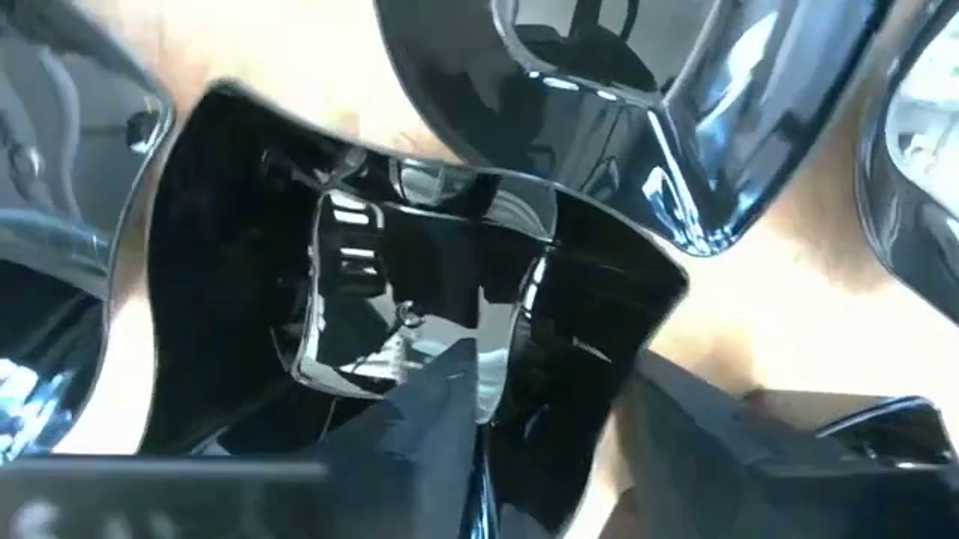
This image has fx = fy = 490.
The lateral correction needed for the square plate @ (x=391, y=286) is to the left.
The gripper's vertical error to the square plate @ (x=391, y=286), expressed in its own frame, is 0.7 inches up.
